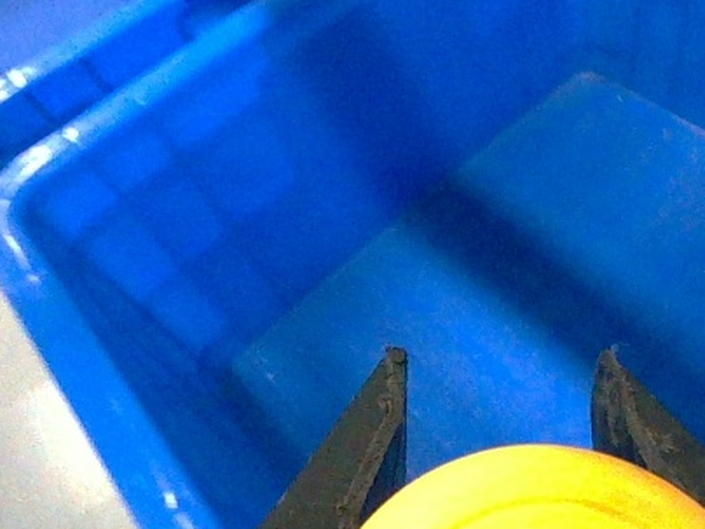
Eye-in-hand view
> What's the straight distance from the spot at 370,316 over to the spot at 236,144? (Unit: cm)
12.5
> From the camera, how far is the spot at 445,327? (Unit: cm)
36.4
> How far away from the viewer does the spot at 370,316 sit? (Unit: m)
0.378
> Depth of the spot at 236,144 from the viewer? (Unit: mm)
302
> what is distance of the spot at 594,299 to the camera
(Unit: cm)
35.1
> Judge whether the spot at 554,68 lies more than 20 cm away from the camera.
Yes.
